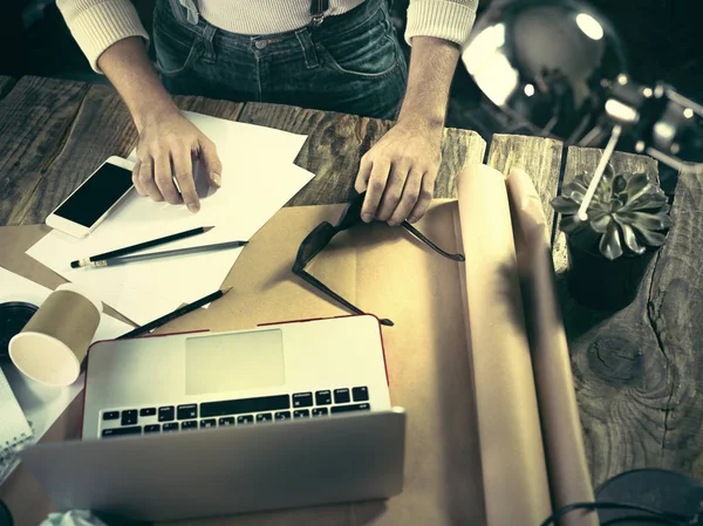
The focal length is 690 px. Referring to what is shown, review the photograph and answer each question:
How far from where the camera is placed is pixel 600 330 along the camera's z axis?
2.93 ft

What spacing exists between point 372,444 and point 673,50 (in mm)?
2055

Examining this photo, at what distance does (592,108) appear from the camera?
579 mm

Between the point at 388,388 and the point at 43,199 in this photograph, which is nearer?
the point at 388,388

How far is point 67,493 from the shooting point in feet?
2.31

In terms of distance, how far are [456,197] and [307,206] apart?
0.22 m

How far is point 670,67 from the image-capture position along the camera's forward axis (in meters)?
2.15

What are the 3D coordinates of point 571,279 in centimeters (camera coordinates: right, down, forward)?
(28, 2, 89)

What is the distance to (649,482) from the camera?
2.37 ft

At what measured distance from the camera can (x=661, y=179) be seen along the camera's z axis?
1.11 meters

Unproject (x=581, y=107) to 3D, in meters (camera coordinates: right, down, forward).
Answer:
(0.19, -0.13, 0.58)

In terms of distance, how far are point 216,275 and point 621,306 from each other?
55 cm

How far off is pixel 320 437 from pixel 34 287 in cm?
54

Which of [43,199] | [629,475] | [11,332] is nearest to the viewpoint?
[629,475]

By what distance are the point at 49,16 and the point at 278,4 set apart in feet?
4.42

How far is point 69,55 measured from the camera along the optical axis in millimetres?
2246

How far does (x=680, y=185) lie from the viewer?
3.32ft

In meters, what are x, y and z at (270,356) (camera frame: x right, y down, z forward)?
(-0.10, 0.11, 0.84)

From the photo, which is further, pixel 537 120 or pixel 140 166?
pixel 140 166

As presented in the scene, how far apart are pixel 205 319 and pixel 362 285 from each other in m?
0.22

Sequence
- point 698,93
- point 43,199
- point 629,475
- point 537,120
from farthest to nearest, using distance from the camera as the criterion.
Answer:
point 698,93 → point 43,199 → point 629,475 → point 537,120

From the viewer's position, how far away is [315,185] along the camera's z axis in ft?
3.52

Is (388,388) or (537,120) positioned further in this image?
(388,388)
